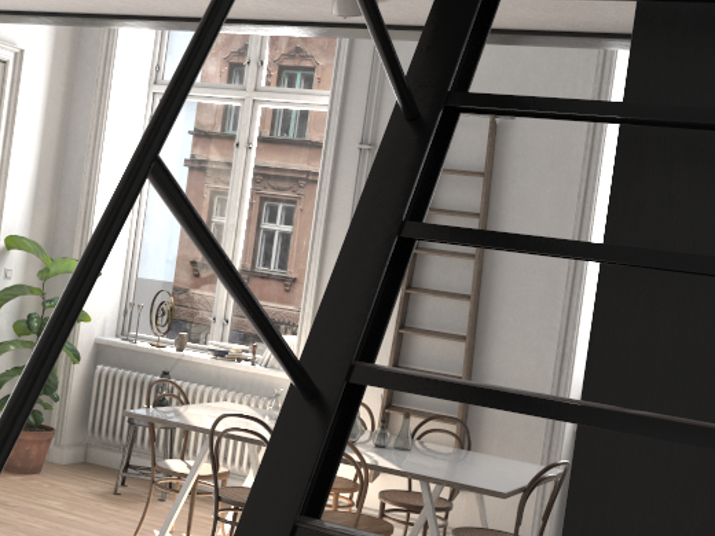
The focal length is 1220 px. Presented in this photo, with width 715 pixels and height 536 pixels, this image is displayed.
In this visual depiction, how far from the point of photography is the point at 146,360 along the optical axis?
8.93 meters

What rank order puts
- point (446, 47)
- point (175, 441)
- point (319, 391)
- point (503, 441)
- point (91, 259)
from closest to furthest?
1. point (91, 259)
2. point (319, 391)
3. point (446, 47)
4. point (503, 441)
5. point (175, 441)

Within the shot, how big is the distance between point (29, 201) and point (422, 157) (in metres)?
7.31

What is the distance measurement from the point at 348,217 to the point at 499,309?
1.20 meters

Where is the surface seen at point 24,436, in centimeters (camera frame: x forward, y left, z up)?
(825, 228, -115)

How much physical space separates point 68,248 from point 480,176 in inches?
128

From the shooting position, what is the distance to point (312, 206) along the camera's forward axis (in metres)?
8.70

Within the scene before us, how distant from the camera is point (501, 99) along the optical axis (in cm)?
189

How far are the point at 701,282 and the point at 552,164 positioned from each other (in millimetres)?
5536

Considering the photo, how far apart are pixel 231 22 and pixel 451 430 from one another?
4.35m

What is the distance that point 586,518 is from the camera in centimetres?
207

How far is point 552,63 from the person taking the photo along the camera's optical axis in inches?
295

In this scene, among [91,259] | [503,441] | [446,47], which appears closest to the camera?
[91,259]

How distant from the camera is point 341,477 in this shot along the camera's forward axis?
24.3ft

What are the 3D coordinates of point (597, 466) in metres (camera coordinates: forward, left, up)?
(2.06, -0.40, -0.33)

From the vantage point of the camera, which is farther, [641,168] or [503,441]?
[503,441]

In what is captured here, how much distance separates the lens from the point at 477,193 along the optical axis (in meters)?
7.66

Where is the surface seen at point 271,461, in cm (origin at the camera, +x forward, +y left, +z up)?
(167, 12, -27)

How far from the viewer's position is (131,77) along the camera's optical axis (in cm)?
906

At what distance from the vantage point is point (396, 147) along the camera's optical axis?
1.89m

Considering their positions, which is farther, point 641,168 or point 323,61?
point 323,61

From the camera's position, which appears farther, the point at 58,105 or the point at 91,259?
the point at 58,105

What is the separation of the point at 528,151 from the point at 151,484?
9.93 ft
